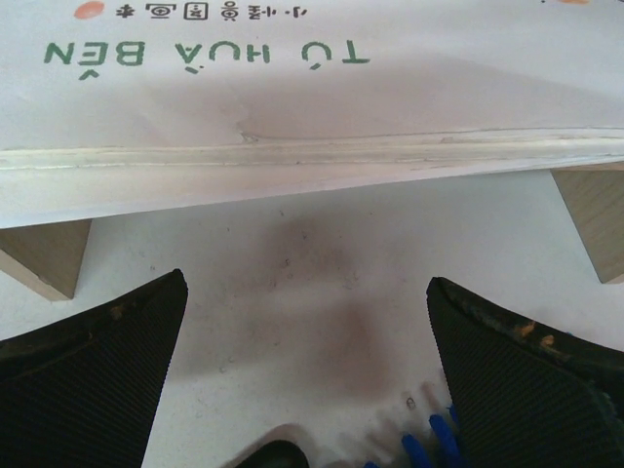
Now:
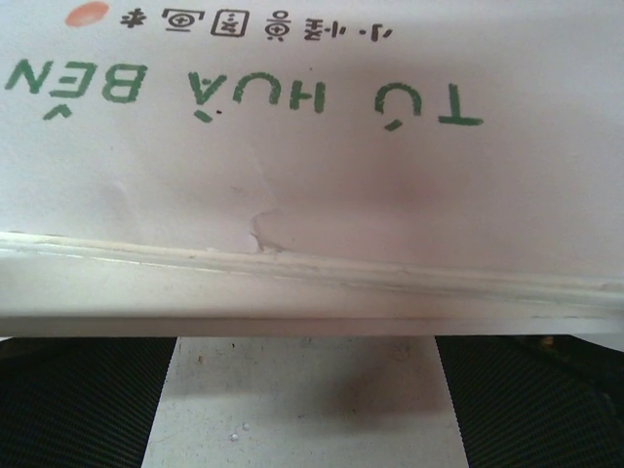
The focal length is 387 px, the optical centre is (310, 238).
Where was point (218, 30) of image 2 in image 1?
[189, 16]
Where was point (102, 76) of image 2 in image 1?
[114, 50]
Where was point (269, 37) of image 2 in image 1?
[225, 19]
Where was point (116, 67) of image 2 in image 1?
[122, 44]
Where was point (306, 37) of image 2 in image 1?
[250, 17]
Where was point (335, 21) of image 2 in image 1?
[268, 6]
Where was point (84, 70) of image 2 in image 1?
[99, 47]
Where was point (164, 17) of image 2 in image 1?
[147, 9]
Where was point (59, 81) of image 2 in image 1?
[83, 55]
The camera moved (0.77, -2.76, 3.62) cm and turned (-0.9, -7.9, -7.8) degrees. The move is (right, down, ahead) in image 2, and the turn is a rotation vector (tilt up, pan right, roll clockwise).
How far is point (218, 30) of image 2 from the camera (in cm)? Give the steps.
Same point in image 1: (189, 16)
Lens distortion: small
With the camera's turn undone = (189, 16) rotated by (0.9, 7.9, 7.8) degrees = (275, 4)
Shift in x = 275 - 218 = 57 px
Pixels from centre = 275 - 310 = -35 px
Depth = (focal length * move right - pixels from centre * move ahead) / shift = (387 * 0.77 - (-35) * 3.62) / 57 = (297.99 - (-126.7)) / 57 = 424.69 / 57 = 7.5 cm
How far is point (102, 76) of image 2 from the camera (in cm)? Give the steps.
Same point in image 1: (114, 50)
Lens distortion: small
With the camera's turn undone = (114, 50) rotated by (0.9, 7.9, 7.8) degrees = (201, 32)
Shift in x = 201 - 102 = 99 px
Pixels from centre = 201 - 310 = -109 px
Depth = (focal length * move right - pixels from centre * move ahead) / shift = (387 * 0.77 - (-109) * 3.62) / 99 = (297.99 - (-394.58)) / 99 = 692.57 / 99 = 7.0 cm
